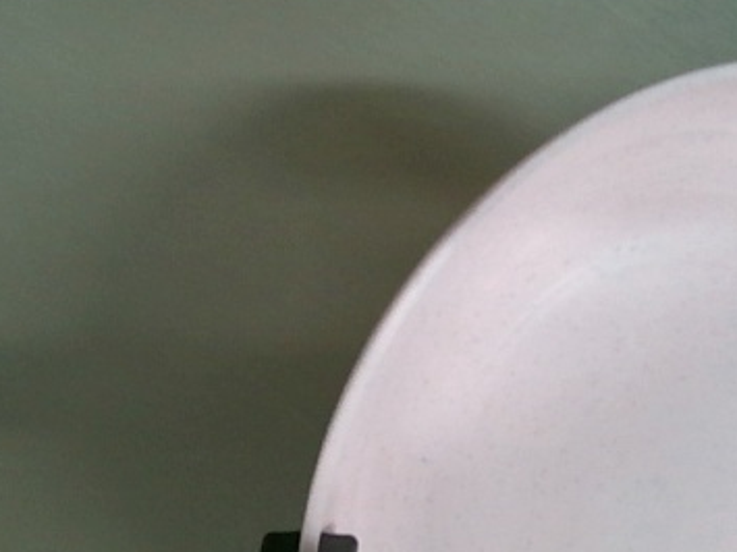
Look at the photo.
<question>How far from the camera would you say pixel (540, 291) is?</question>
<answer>About 189 mm from the camera.</answer>
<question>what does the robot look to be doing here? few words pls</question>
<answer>gripping a plate by its rim</answer>
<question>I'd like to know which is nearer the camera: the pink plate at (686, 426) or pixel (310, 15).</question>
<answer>The pink plate at (686, 426), by the look of it.</answer>
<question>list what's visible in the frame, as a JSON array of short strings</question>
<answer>["pale pinkish-white plate", "dark gripper fingertips", "grey-green surface"]</answer>
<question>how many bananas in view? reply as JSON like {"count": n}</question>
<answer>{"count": 0}</answer>
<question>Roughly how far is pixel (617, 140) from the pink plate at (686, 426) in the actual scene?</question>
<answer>Close to 78 mm.</answer>
